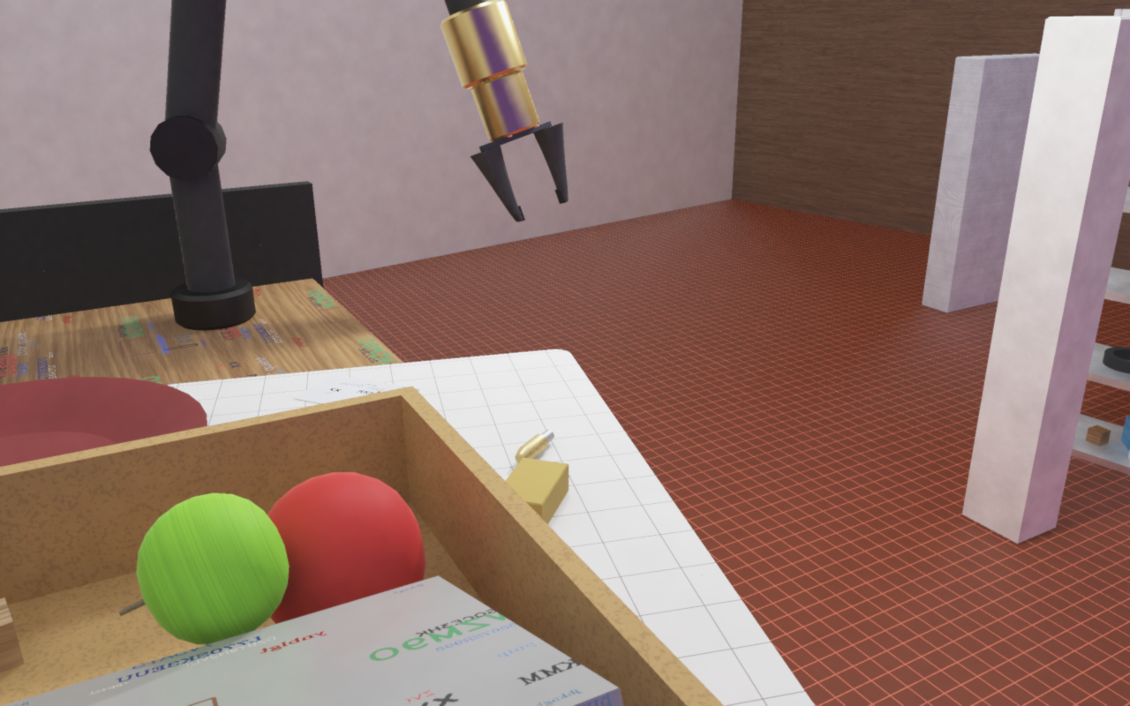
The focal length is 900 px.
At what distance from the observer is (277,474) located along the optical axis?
509 mm

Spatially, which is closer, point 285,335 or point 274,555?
point 274,555

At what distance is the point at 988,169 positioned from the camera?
2780 millimetres

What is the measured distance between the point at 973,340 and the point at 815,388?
66.7 cm

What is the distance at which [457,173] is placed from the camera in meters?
3.606

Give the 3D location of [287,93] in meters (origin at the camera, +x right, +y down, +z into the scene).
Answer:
(-0.954, -0.894, 3.083)

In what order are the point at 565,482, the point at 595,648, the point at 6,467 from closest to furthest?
the point at 595,648 < the point at 6,467 < the point at 565,482

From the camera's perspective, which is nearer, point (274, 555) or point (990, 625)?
point (274, 555)

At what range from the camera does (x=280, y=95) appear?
3.070m

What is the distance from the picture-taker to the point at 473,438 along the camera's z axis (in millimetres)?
646

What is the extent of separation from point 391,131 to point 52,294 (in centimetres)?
257.1

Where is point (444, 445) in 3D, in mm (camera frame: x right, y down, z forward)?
(-64, 49, 473)

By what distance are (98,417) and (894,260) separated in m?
3.321

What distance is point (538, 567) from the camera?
38.5cm

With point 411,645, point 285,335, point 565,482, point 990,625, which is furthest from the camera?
point 990,625

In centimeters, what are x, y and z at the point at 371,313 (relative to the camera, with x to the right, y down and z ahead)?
(-63.8, -12.9, 295.2)

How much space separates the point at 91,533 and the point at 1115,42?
148.1cm

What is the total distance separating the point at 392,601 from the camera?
35.6 cm

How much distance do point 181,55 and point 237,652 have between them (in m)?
0.648

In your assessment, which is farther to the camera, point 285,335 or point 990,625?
point 990,625

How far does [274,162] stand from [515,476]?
2847mm

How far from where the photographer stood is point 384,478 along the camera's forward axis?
0.543 metres

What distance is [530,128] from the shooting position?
93.0 centimetres
